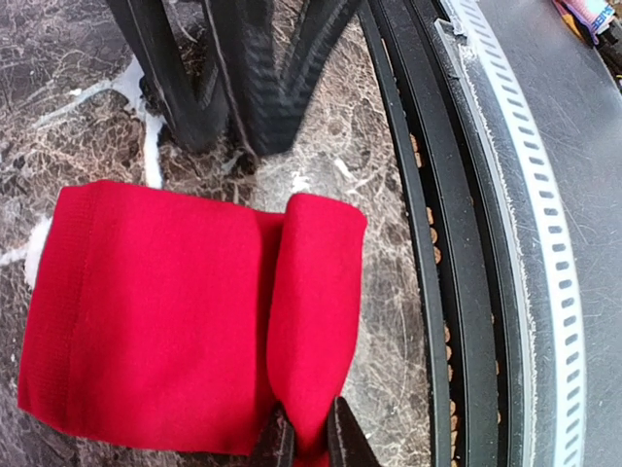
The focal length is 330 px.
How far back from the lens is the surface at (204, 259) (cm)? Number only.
9.7
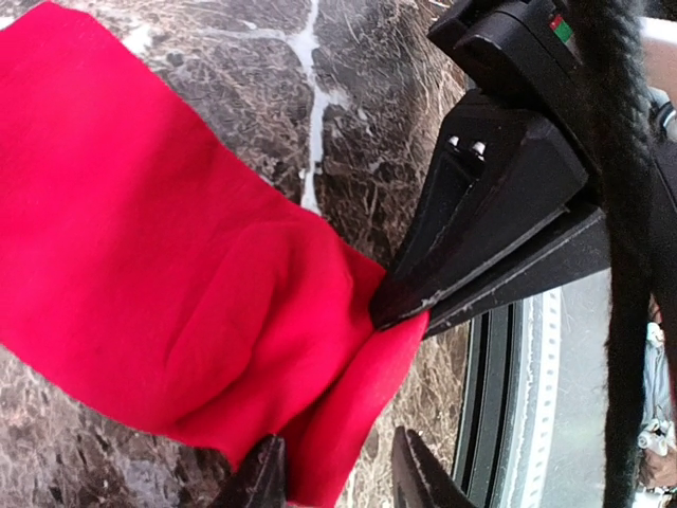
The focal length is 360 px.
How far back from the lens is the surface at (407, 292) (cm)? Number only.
10.4
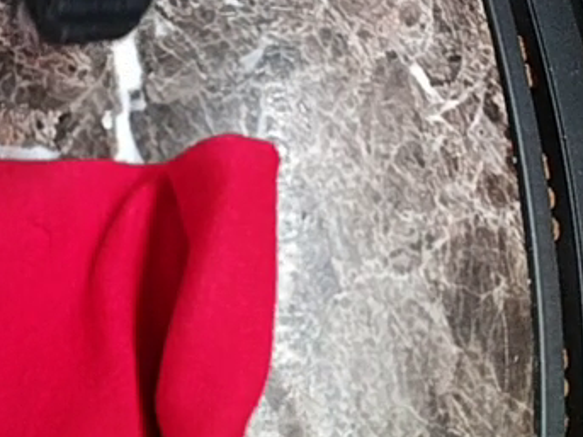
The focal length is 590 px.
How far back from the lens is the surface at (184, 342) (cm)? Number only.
9.2
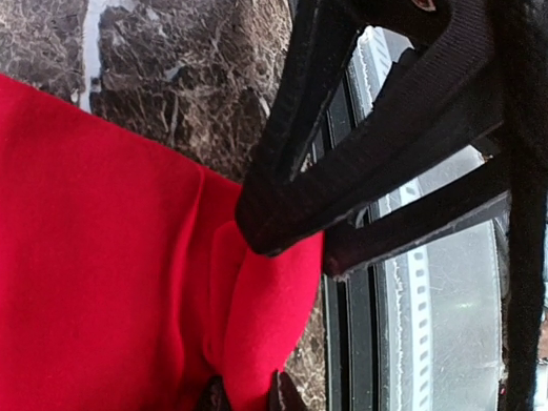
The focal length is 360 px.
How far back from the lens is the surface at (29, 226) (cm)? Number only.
6.3
